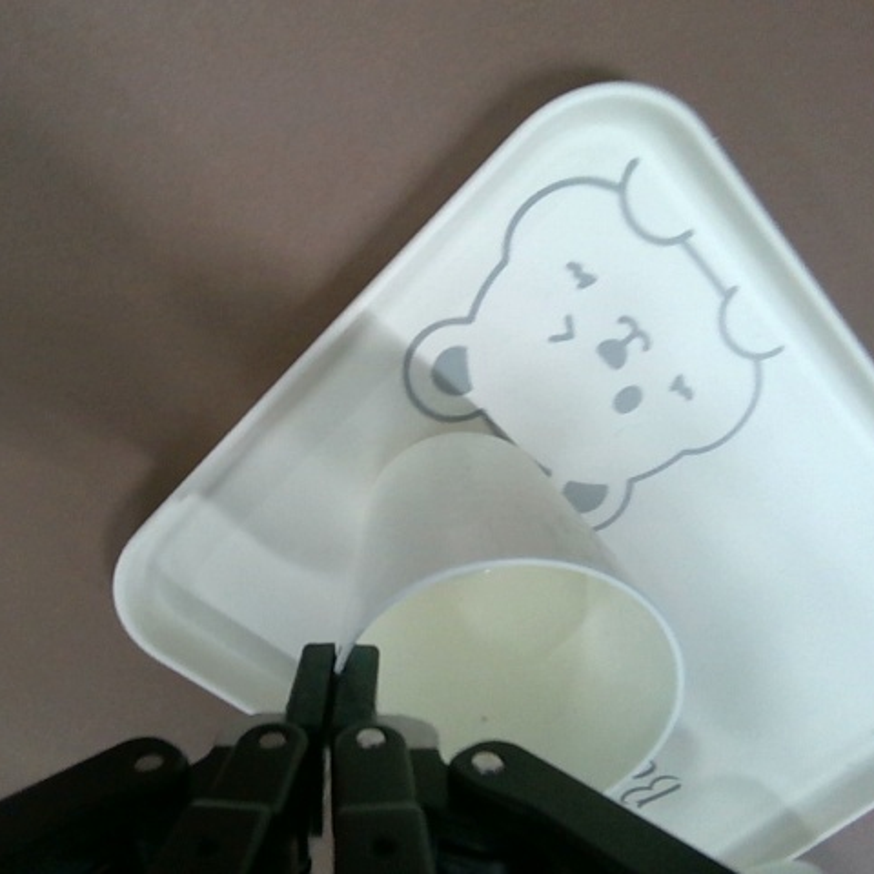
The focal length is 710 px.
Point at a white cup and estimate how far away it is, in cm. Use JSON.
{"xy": [508, 627], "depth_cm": 21.4}
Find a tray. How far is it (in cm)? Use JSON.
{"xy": [605, 308], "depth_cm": 20.4}
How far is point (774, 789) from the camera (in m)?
0.300
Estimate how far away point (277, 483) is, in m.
0.216
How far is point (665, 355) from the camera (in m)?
0.212
